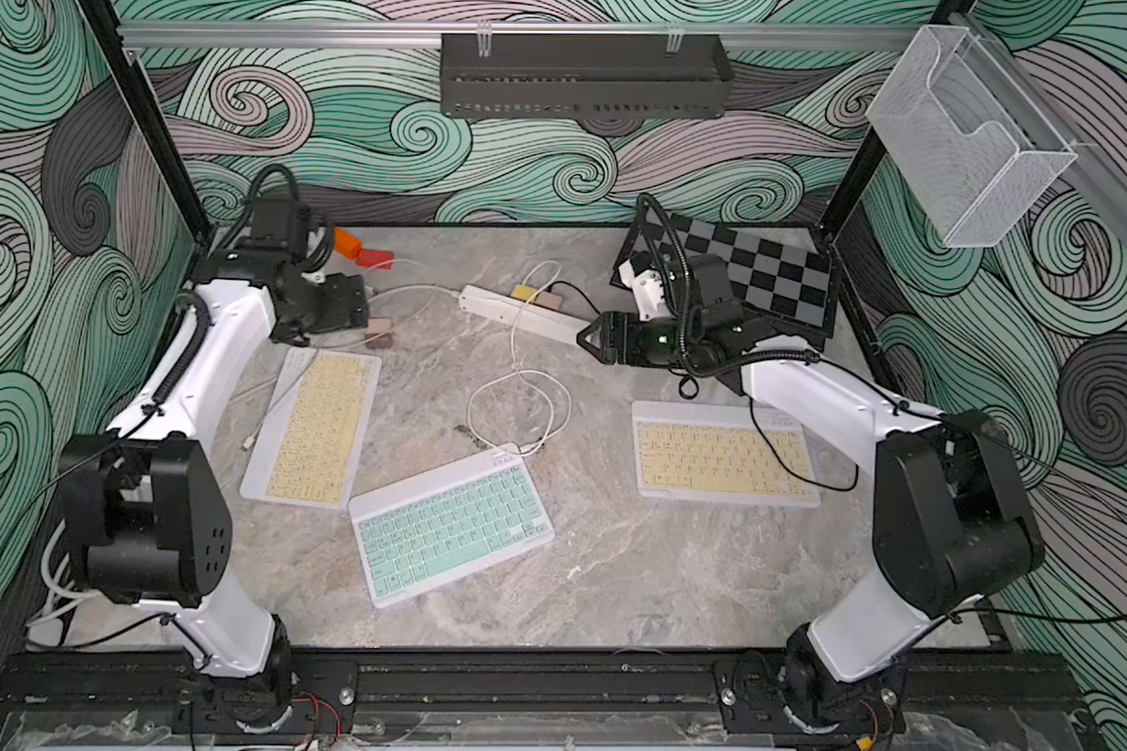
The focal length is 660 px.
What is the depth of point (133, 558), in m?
0.464
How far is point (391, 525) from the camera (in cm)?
87.9
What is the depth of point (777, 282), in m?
1.108
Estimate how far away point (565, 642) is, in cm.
79.1
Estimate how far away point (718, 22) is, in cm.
97.3
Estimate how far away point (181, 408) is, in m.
0.486
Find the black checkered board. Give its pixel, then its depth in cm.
(786, 280), 110.8 cm
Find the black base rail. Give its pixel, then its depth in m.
(547, 684), 0.770 m
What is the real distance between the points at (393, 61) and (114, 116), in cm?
43.3
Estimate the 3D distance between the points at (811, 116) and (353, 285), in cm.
81.2
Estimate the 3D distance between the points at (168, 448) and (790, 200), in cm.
116.0
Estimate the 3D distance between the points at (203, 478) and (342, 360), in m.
0.578
